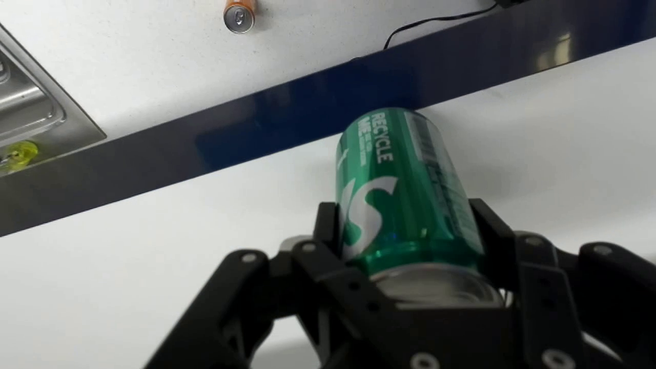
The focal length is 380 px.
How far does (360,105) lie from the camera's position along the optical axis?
0.711ft

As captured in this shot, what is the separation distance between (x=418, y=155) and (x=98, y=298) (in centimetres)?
27.1

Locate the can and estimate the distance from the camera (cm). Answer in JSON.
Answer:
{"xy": [399, 164], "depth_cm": 14.4}

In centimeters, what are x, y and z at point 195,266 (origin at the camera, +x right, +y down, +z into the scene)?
(-9.6, 5.8, 26.7)

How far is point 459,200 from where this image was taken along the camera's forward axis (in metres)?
0.140

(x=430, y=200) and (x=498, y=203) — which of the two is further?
(x=498, y=203)

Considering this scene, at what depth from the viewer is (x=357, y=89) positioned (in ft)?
0.743

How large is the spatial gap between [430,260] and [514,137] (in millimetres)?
137

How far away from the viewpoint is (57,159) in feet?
0.933

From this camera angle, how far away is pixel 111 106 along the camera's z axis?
35.77 inches

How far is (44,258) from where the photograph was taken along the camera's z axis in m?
0.251

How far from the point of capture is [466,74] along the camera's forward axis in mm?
208

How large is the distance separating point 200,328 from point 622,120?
246 mm

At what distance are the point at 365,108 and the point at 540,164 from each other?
4.56 inches

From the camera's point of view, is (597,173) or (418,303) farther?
(597,173)

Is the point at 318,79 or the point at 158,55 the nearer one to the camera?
the point at 318,79

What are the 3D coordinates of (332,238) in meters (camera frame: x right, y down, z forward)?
(0.001, 0.019, 0.134)

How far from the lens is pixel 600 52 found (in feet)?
0.625
